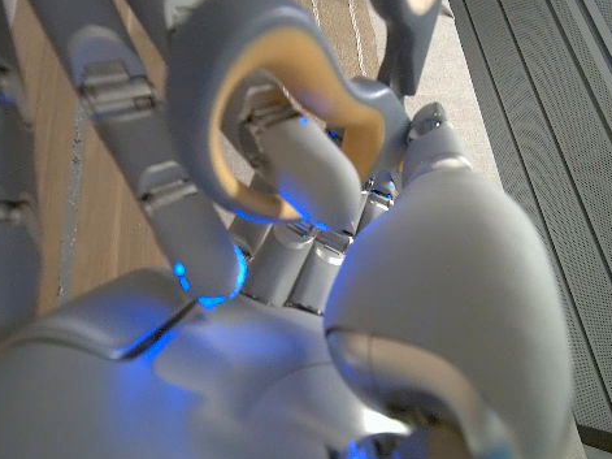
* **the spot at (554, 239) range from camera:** 49 inches
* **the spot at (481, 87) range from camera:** 64 inches
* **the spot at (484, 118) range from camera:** 63 inches
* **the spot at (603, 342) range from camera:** 42 inches
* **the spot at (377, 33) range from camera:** 33 inches
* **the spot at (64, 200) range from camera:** 14 inches
